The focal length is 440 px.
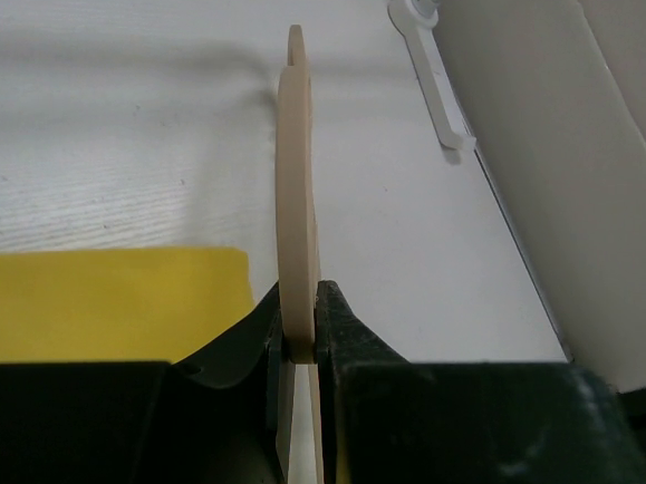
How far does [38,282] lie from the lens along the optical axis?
0.218 metres

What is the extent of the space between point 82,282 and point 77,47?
0.539 ft

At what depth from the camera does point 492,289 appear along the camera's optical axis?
0.466 metres

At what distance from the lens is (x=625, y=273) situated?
1.621ft

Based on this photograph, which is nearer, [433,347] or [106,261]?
[106,261]

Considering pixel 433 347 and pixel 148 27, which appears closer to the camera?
pixel 148 27

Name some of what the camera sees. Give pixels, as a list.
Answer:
- hanger (295, 189)

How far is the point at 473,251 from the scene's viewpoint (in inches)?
18.34

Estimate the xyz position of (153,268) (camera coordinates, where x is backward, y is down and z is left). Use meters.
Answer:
(-0.243, 0.015, 0.094)

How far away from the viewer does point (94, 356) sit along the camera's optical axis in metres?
0.219

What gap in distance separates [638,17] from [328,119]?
1.090ft

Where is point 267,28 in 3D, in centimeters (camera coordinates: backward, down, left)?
(-39.0, -19.2, 5.0)

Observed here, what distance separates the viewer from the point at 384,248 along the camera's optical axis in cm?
39.0

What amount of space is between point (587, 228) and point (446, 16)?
324 millimetres

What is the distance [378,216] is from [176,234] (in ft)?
0.610

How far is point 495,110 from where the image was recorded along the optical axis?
55.5 cm

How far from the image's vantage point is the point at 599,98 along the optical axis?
47.1cm

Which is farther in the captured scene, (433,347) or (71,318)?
(433,347)
